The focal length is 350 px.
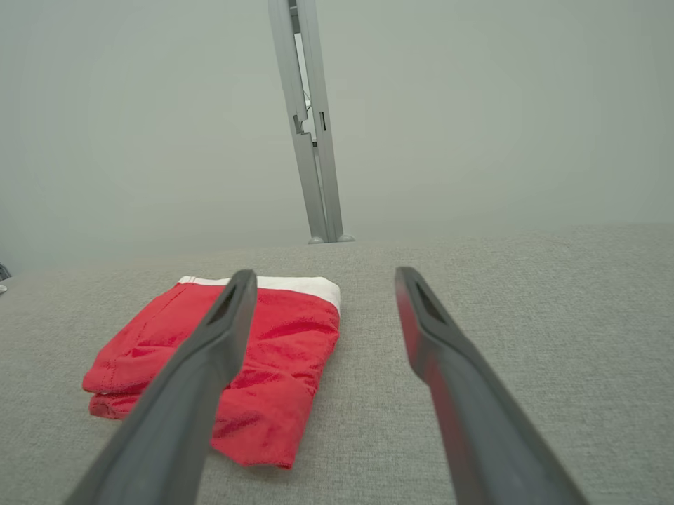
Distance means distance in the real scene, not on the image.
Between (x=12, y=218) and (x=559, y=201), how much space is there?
4.334 feet

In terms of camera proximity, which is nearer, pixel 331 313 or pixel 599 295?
pixel 331 313

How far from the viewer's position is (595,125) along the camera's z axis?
624 millimetres

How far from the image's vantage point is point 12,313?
40.4 cm

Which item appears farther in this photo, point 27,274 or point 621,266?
point 27,274

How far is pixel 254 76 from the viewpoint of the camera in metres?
0.643

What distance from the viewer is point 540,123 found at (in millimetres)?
632

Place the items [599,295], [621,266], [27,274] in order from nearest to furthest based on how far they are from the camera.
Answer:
[599,295] → [621,266] → [27,274]

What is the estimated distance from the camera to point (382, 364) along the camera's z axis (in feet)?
0.862

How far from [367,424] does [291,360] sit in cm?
6.4

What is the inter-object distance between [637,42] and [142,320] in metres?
0.800

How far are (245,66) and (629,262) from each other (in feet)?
2.128

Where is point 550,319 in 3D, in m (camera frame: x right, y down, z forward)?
(0.172, 0.054, 0.289)

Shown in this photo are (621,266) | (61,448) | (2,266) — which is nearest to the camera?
(61,448)

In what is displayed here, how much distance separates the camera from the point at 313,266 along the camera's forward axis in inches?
16.25

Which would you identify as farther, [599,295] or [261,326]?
[599,295]

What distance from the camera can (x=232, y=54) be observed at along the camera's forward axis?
62.7 centimetres

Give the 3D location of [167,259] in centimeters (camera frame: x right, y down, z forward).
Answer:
(-24.6, 1.1, 48.6)

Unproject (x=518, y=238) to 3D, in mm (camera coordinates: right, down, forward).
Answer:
(215, -17, 425)

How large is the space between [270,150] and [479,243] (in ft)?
1.515

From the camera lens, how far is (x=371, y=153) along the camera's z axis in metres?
0.691

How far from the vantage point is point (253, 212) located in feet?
2.555

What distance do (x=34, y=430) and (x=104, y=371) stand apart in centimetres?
10.3
